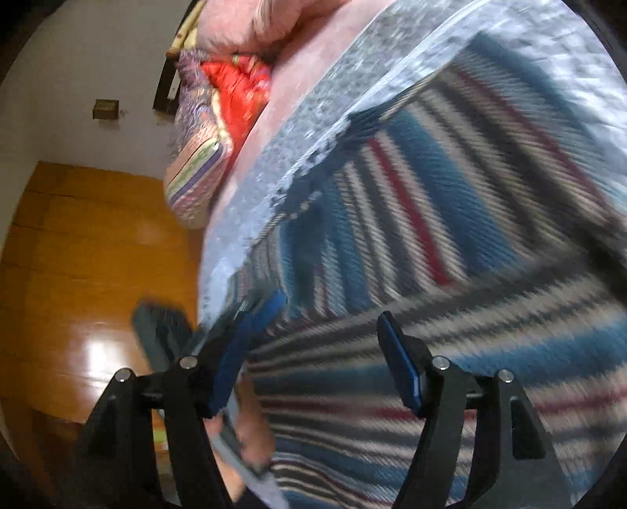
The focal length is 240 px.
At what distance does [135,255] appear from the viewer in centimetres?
162.0

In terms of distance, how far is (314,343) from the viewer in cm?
25.8

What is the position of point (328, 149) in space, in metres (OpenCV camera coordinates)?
(0.018, -0.141, 0.295)

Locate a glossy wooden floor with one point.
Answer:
(78, 255)

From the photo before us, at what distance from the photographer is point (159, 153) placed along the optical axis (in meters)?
1.719

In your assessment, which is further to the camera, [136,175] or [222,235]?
[136,175]

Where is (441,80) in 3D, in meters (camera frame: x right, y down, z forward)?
(0.109, -0.151, 0.144)

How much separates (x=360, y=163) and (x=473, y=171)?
0.406 ft

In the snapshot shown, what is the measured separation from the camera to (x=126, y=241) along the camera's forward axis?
1.606 meters

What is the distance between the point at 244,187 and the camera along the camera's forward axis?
566 mm

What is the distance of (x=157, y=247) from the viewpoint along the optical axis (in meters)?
1.775

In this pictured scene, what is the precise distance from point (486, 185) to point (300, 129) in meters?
0.340

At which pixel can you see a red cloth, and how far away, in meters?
[234, 90], 0.582 meters

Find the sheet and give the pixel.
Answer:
[313,117]

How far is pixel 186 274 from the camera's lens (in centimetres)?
184.5

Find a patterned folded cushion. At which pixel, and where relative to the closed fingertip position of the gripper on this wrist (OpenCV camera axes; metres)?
(195, 168), offset (-0.353, -0.299, 0.488)

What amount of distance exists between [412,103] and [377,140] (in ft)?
0.172

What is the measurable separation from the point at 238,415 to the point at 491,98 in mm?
333

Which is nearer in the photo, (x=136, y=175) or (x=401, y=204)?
(x=401, y=204)

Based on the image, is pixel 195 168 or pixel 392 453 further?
pixel 195 168

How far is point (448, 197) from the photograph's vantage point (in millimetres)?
145
